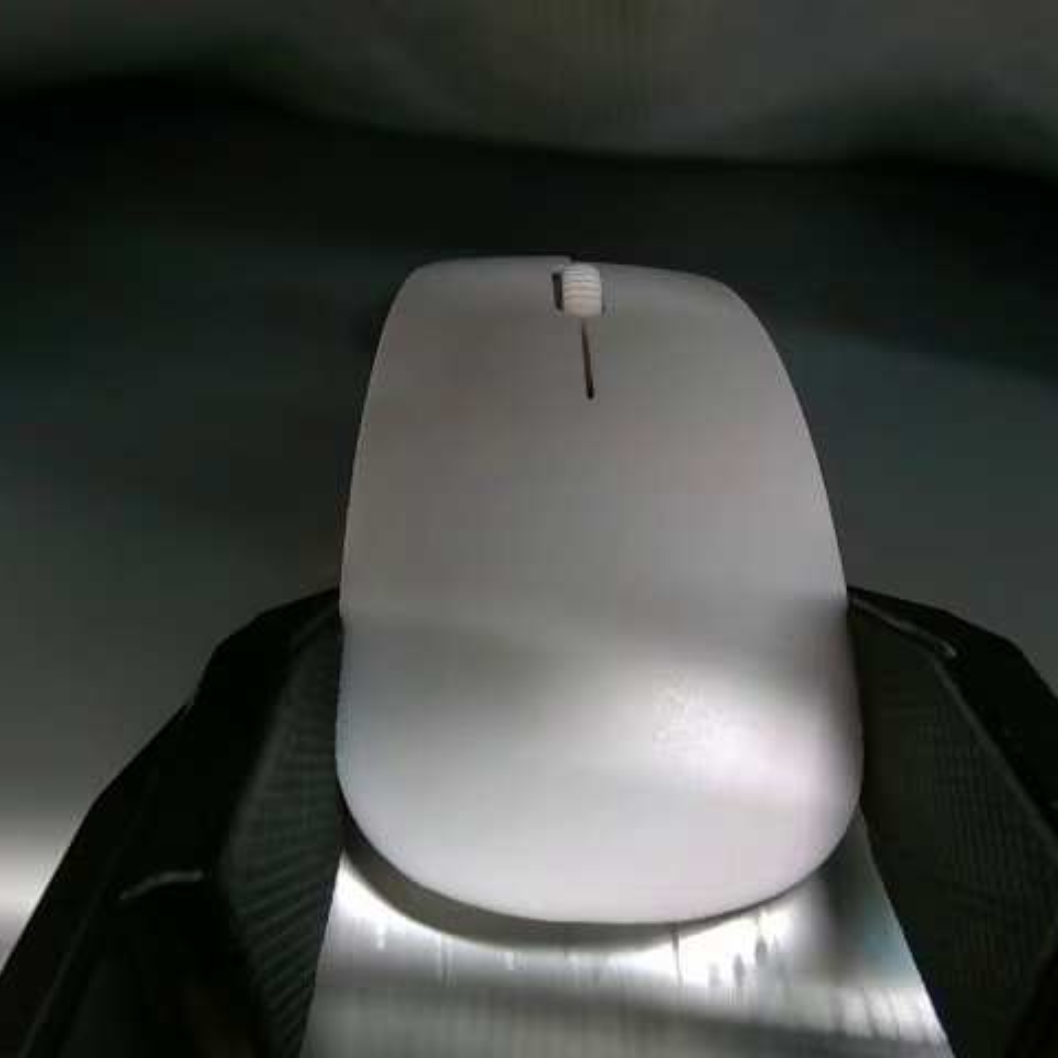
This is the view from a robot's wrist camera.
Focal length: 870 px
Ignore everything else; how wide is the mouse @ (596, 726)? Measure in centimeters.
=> 5 cm.
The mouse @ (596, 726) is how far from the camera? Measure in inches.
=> 3 in.
